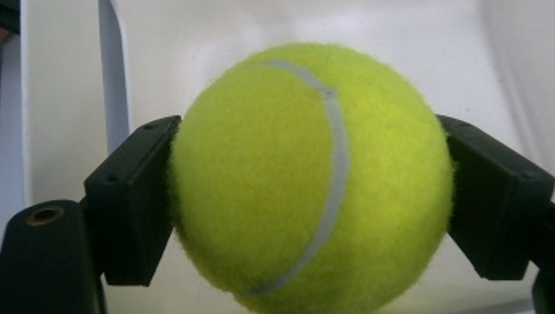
<question>What depth would a depth sensor at the camera report for point 488,88, in cm?</question>
<answer>24.4</answer>
<question>is the yellow-green tennis ball seen at 310,183 behind the white plastic bin seen at 419,8 depth-wise
Write 1 for yes and 0 for no.</question>
<answer>0</answer>
<question>Point 233,258 — depth, in cm?</question>
<answer>7.3</answer>
<question>Distance of point 267,199 from the lens, in cm?</question>
<answer>6.9</answer>
<question>How much distance separates the camera from point 276,68, in cm?</question>
<answer>7.7</answer>
<question>Distance of point 239,23 from the lens, in cm?</question>
<answer>23.9</answer>
<question>Estimate the camera's range to point 233,0. (Unit: cm)</question>
<answer>22.3</answer>
<question>What's the distance to point 522,263 from the camera position, in cm?</question>
<answer>7.7</answer>
